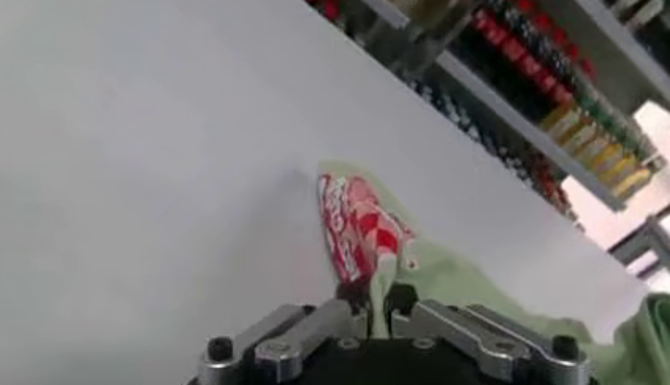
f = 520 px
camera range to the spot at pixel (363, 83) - 0.486 m
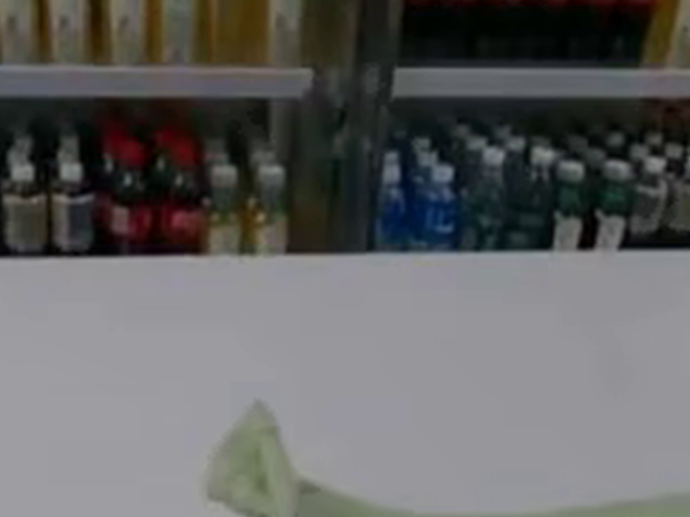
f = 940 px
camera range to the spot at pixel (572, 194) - 1.530 m
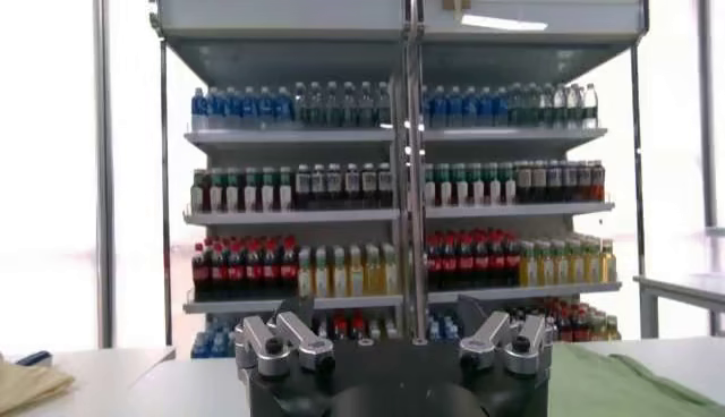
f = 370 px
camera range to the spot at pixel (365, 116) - 1.660 m
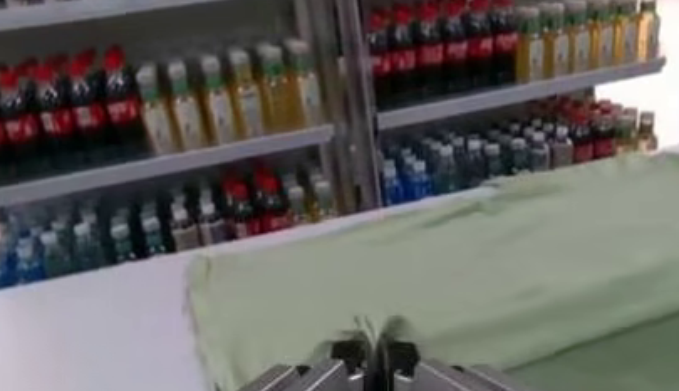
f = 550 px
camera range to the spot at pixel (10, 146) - 1.223 m
